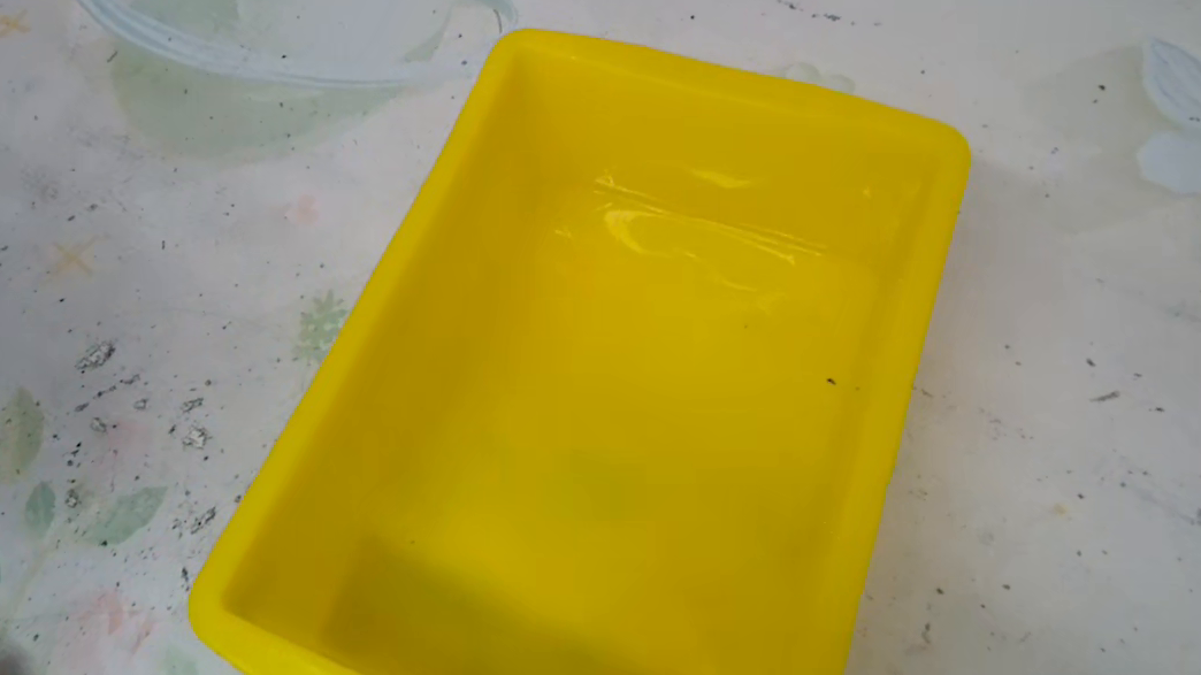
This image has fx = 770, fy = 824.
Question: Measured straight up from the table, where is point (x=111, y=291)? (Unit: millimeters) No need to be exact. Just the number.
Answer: 0

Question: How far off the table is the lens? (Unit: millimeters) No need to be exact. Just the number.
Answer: 291

